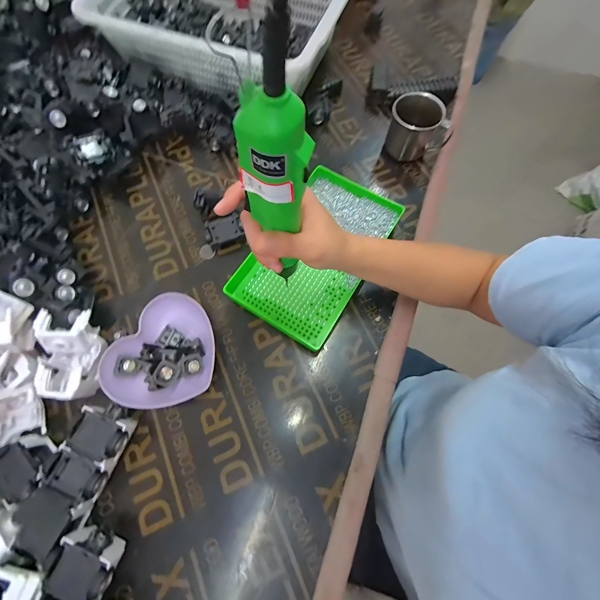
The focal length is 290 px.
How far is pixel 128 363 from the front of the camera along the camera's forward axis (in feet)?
1.232

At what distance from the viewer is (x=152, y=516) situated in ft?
1.078

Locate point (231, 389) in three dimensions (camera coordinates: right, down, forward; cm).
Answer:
(-8.8, 11.6, 37.4)

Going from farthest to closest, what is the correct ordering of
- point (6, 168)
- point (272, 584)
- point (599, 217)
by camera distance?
point (599, 217)
point (6, 168)
point (272, 584)

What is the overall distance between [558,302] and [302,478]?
0.310m

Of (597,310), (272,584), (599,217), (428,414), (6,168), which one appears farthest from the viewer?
(599,217)

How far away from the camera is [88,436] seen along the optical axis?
32.0cm

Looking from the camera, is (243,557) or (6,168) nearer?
(243,557)

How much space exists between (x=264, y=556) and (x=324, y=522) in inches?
2.88

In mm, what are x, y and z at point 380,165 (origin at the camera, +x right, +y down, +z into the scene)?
(137, -231, 494)

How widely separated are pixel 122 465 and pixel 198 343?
0.545 ft

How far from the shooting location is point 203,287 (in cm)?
41.9

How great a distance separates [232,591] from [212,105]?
2.321 ft

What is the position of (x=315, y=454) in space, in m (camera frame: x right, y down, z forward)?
(0.018, 0.187, 0.348)

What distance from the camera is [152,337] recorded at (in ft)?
1.222

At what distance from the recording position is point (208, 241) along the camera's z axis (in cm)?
42.5

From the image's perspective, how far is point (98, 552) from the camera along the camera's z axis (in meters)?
0.289

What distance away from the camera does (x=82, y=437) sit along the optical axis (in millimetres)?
321

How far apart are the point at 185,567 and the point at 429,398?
357mm

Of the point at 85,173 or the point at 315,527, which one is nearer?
the point at 315,527

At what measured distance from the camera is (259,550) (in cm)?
31.8

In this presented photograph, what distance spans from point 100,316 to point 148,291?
0.236ft

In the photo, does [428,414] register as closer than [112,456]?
No
